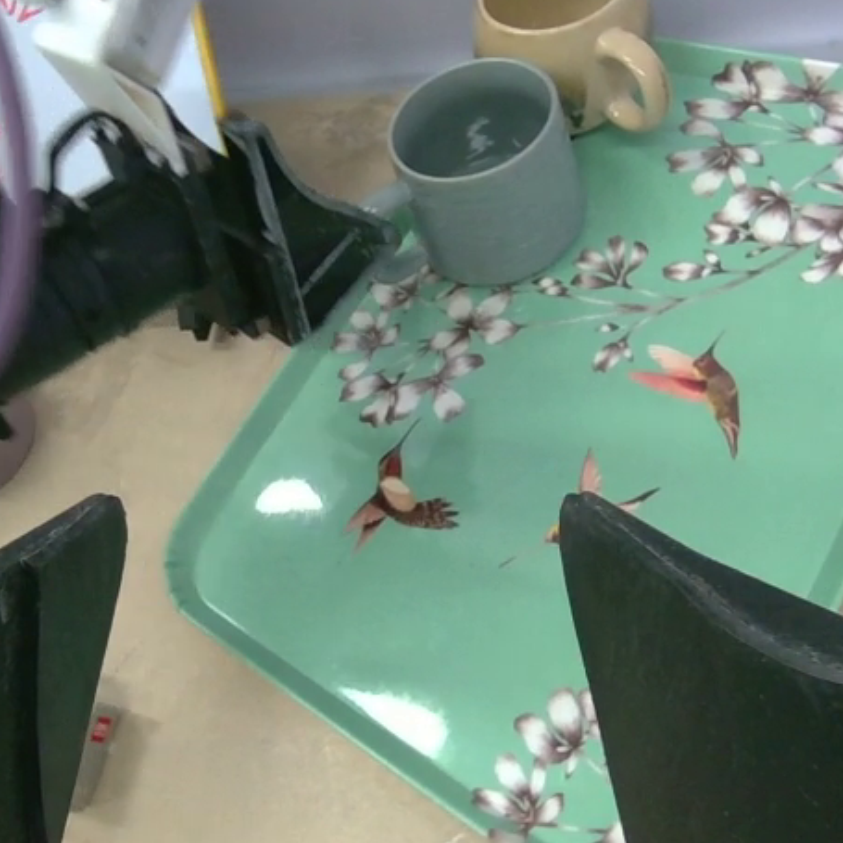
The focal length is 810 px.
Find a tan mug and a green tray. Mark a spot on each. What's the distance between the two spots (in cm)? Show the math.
Tan mug: pixel (545, 4), depth ≈ 47.2 cm
Green tray: pixel (801, 219), depth ≈ 42.7 cm
Gap in the image plane ≈ 18.7 cm
Depth gap = 47.2 - 42.7 = 4.5 cm
Distance = sqrt(gap in the image plane^2 + depth gap^2) = sqrt(18.7^2 + 4.5^2) = 19.2 cm
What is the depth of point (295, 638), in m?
0.42
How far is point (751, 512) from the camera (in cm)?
37.1
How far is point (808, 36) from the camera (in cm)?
49.3
